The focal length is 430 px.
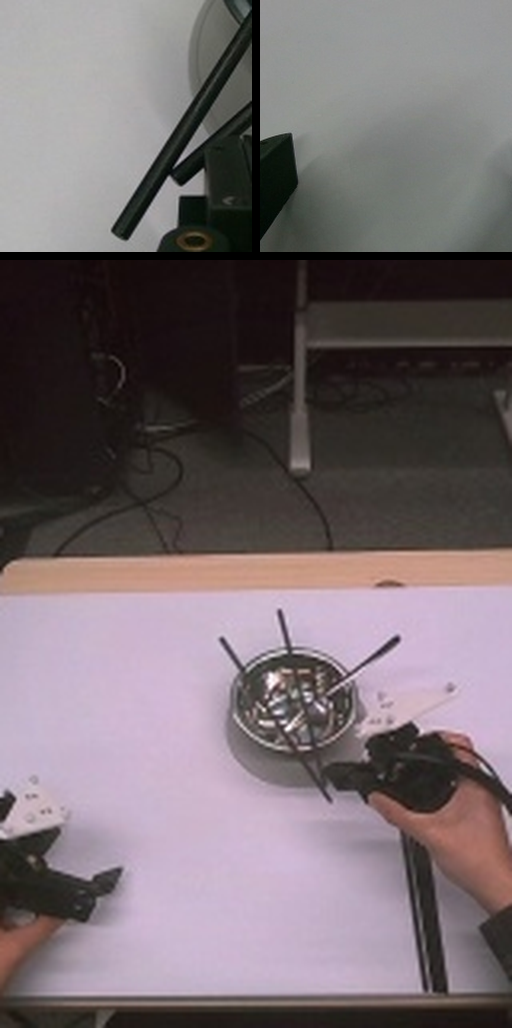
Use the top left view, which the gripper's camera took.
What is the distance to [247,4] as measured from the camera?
120 millimetres

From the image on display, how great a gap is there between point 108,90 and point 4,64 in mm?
51

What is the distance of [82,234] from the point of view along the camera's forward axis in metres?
0.156

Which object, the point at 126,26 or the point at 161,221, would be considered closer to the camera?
the point at 161,221

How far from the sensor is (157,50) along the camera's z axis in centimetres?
19.3

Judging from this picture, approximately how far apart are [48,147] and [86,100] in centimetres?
2.6

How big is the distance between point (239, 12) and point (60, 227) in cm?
9.6

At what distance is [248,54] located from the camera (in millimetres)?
177

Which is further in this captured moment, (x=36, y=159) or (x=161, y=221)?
(x=36, y=159)

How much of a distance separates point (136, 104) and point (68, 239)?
0.060 m

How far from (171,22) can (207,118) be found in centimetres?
5.7

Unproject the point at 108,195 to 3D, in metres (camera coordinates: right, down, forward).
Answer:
(-0.006, 0.026, 0.161)

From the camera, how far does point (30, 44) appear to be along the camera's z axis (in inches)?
8.23

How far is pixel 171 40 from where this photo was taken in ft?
0.638

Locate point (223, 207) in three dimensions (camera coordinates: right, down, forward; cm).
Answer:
(1.7, 1.5, 7.5)

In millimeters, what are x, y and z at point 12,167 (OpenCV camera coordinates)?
(-43, 16, 176)

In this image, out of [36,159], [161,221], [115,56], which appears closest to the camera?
[161,221]

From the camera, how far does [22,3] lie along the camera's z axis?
0.225 metres

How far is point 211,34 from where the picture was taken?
0.187 m

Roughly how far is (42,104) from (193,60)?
0.217 feet

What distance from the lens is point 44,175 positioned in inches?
6.74

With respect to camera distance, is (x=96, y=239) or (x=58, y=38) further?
(x=58, y=38)

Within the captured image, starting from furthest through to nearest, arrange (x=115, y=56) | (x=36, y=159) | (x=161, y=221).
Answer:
(x=115, y=56) → (x=36, y=159) → (x=161, y=221)
